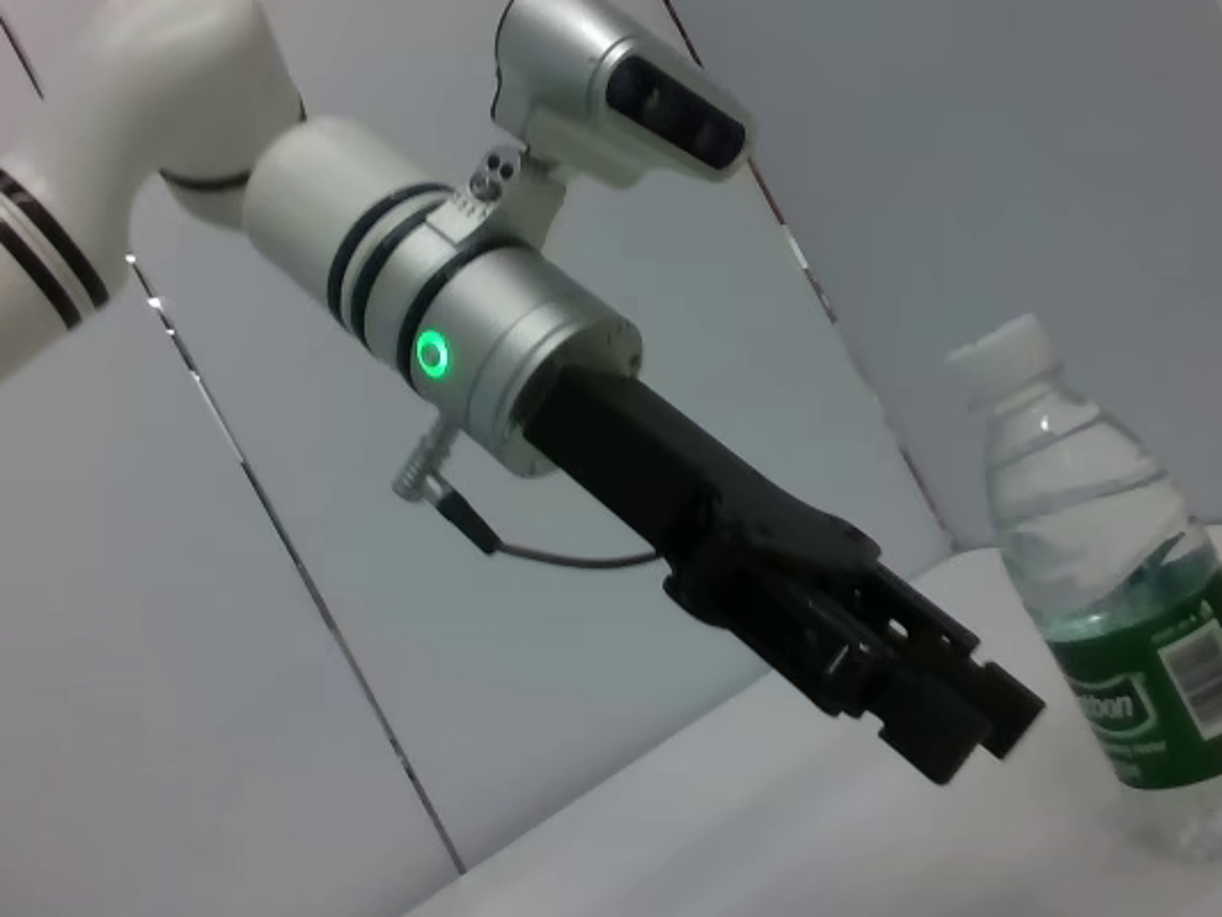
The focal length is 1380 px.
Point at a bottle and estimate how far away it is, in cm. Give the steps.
Position in the image: (1119, 578)
Edge pixels: (1040, 631), (1213, 548)
Size in pixels = sqrt((1213 - 1040)**2 + (631 - 548)**2) = 192 px
Real size ~ 5.7 cm
Depth = focal length * real size / size in pixels = 1380 * 5.7 / 192 = 41.0 cm
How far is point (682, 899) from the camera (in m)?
0.625
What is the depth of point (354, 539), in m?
0.860
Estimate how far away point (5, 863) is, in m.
0.779
